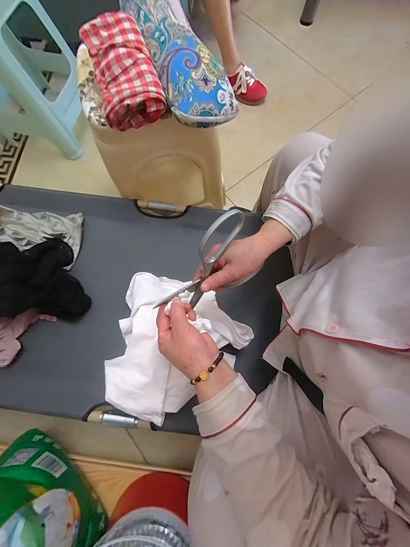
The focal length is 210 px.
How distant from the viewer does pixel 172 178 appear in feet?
3.004

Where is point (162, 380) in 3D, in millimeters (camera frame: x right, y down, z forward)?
(-83, 208, 426)

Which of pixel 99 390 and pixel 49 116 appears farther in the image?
pixel 49 116

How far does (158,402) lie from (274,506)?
0.252 m

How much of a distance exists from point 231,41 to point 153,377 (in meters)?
1.187

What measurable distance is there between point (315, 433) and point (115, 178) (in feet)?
2.187

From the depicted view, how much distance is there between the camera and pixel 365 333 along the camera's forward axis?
8.81 inches

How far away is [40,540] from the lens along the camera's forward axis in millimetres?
397

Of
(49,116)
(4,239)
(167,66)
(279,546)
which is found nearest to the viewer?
(279,546)

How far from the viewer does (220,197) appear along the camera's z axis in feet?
2.324

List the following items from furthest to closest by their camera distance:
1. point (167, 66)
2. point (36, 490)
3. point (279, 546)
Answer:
1. point (36, 490)
2. point (167, 66)
3. point (279, 546)

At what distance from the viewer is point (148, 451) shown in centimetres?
70.4

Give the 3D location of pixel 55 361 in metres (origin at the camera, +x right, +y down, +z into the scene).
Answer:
(-0.362, 0.210, 0.522)

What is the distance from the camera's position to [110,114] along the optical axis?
364 mm

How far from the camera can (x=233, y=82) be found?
0.909 meters

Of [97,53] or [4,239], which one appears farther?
[4,239]

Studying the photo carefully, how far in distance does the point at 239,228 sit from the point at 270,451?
0.269m

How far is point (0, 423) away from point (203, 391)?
89.3cm

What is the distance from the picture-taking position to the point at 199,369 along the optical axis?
27.1 centimetres

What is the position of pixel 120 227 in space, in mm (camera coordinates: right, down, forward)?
(-241, -134, 592)

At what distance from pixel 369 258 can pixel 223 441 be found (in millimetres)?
277

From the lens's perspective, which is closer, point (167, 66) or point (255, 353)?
point (167, 66)

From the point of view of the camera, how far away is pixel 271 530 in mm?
214
